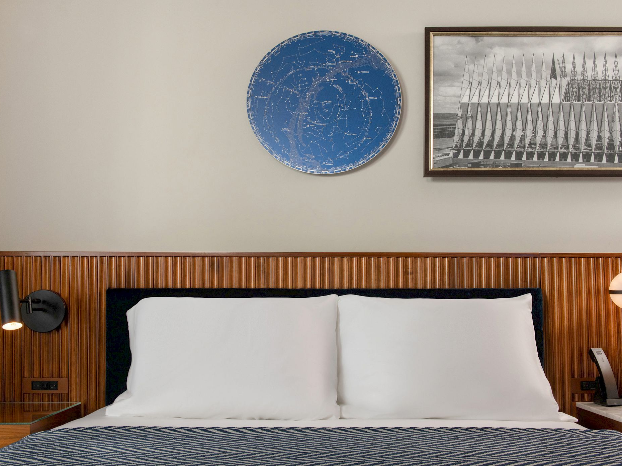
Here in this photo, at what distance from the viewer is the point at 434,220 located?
215 centimetres

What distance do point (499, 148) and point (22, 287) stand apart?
2300mm

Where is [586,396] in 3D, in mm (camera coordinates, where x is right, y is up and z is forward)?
(1221, -728, 2036)

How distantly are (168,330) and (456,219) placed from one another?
1.37 metres

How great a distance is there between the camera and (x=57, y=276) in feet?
6.87

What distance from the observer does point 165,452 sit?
50.3 inches

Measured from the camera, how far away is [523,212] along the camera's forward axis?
7.04 ft

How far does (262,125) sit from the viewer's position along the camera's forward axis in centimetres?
214

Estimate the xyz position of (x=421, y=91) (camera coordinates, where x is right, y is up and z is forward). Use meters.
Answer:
(0.52, 0.67, 2.17)

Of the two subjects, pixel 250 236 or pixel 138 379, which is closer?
pixel 138 379

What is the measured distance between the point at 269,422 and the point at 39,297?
4.00 ft

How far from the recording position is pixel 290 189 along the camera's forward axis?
2.16 m

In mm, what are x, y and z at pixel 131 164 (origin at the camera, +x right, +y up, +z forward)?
(-851, 324, 2159)

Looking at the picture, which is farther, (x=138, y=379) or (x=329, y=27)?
(x=329, y=27)

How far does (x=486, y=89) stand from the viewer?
7.03 ft

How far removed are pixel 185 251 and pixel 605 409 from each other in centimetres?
191

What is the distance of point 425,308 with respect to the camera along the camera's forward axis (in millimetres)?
1813

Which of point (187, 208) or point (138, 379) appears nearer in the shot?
point (138, 379)

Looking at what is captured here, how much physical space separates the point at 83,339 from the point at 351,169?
145cm

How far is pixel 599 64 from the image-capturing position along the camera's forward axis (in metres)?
2.14

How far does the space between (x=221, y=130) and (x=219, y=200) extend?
335mm
